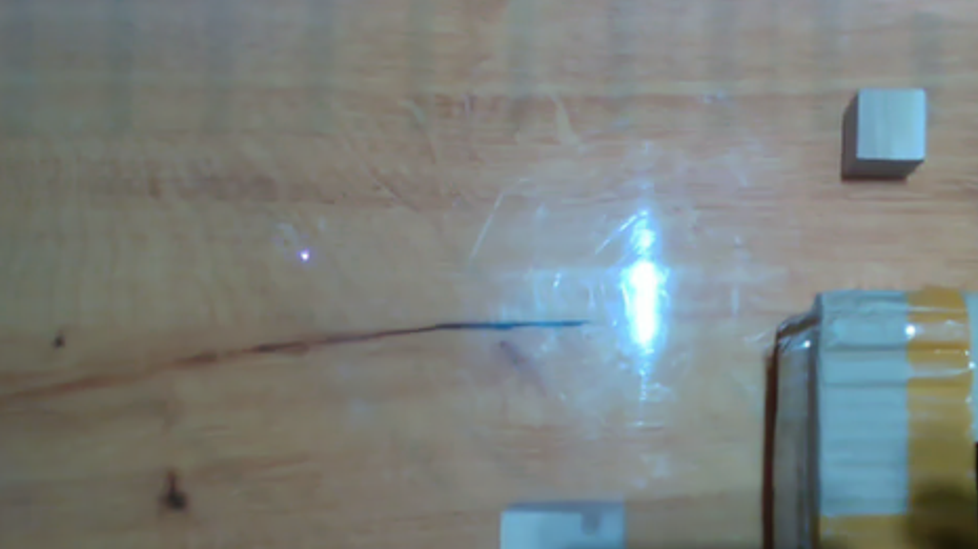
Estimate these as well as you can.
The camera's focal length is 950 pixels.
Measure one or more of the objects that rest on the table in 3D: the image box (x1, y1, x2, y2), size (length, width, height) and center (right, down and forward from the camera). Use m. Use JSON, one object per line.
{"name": "small white cube", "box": [843, 88, 928, 179], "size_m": [0.031, 0.030, 0.030], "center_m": [0.168, -0.059, 0.402]}

